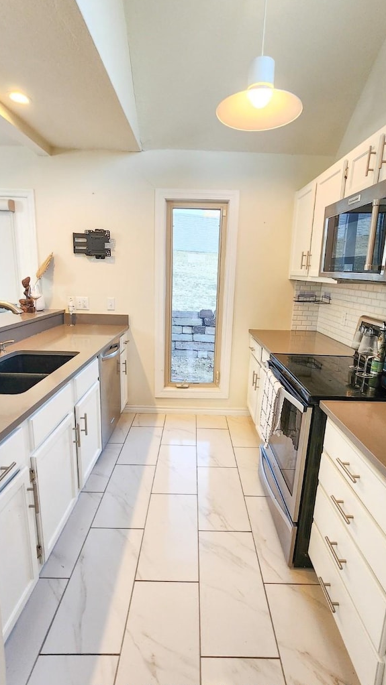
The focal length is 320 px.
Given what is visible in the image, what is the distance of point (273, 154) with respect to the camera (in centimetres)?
268

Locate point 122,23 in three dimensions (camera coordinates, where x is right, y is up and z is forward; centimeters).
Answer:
(-40, 181, 178)

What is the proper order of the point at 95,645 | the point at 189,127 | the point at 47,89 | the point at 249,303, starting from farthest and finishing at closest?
the point at 249,303, the point at 189,127, the point at 47,89, the point at 95,645

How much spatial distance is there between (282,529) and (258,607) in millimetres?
372

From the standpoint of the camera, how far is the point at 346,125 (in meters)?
2.38

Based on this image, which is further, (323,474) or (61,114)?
(61,114)

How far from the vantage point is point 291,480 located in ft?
5.23

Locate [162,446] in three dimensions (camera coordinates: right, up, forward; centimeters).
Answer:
(-24, -84, 263)

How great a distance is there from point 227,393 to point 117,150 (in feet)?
7.85

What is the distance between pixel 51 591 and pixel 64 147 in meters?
3.05

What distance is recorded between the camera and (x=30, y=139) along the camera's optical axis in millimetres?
2361

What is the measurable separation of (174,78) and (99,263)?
1.50 meters

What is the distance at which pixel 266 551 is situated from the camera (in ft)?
5.56

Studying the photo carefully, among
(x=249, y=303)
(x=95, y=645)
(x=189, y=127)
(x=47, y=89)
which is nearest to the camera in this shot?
(x=95, y=645)

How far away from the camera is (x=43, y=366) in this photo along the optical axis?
6.70ft

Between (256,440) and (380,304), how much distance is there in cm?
148

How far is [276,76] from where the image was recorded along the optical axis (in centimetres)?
207

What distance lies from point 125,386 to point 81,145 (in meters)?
2.09

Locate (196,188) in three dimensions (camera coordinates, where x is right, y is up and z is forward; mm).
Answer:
(31, 1347, 2746)

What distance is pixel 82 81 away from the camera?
5.64 feet

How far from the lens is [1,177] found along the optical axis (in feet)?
8.95

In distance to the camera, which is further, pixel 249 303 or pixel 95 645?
pixel 249 303

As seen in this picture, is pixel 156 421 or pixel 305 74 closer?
pixel 305 74
